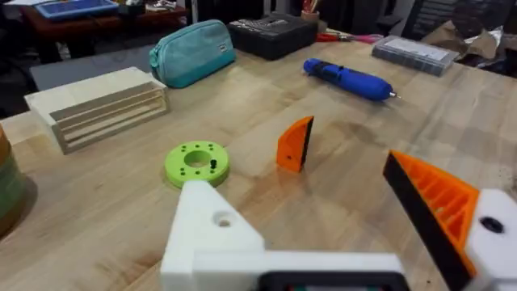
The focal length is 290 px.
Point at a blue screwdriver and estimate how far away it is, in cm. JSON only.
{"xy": [363, 84], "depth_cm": 60.1}
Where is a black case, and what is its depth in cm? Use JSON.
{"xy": [275, 35], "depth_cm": 73.7}
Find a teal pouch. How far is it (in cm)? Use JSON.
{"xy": [195, 51], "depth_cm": 62.8}
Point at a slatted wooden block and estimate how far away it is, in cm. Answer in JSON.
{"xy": [85, 110], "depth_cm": 45.7}
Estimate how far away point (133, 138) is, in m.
0.472
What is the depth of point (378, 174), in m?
0.434
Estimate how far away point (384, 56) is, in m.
0.805
